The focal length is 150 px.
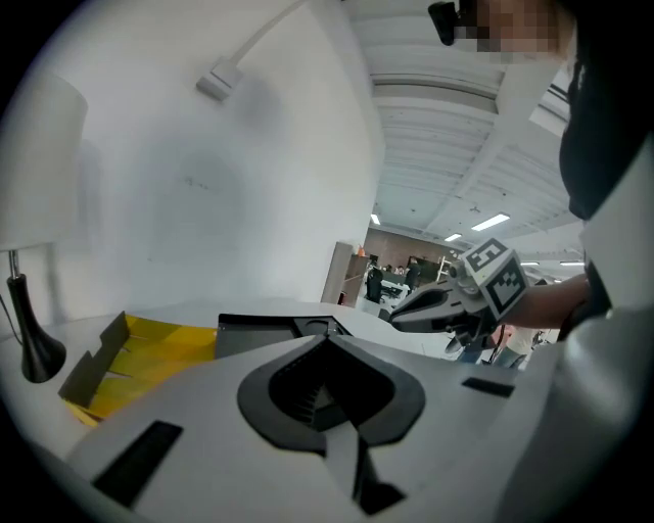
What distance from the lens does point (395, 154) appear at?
1976mm

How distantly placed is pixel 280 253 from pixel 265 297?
19.8cm

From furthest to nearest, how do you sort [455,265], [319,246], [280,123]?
[319,246] > [280,123] > [455,265]

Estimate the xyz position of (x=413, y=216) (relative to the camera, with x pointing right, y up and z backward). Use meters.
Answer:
(2.552, 1.273, -4.062)

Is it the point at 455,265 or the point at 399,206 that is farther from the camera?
the point at 399,206

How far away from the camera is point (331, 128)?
676 millimetres

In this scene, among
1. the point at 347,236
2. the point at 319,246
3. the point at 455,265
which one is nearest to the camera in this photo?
the point at 455,265

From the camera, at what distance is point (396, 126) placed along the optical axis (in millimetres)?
1429

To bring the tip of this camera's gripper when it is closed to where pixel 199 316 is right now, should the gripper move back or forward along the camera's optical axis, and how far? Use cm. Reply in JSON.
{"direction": "forward", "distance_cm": 20.2}

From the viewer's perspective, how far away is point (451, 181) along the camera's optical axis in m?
2.003

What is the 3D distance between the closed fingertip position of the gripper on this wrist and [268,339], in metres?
0.195

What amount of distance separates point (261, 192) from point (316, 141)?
0.399m

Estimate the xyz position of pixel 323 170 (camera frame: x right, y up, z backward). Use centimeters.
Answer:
(-1.2, 46.8, -74.0)

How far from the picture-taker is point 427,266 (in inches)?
175.38

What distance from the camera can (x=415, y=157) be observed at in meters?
1.873

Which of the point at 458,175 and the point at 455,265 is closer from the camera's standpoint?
the point at 455,265

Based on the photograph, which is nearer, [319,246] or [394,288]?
[319,246]

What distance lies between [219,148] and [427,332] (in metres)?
0.574

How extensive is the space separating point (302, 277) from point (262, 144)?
0.656 m

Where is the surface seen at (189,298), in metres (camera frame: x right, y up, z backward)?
(-0.373, -0.108, -0.336)

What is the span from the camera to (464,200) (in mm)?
2307

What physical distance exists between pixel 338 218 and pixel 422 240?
15.517 feet

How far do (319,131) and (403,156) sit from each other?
6.786 feet

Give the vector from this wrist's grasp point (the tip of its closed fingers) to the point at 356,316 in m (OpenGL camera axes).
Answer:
(0.117, -0.179, -0.496)

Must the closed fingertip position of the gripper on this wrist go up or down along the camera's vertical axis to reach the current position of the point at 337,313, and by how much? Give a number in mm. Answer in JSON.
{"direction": "down", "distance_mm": 159}

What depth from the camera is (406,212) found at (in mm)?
4040

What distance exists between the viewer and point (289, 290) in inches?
30.34
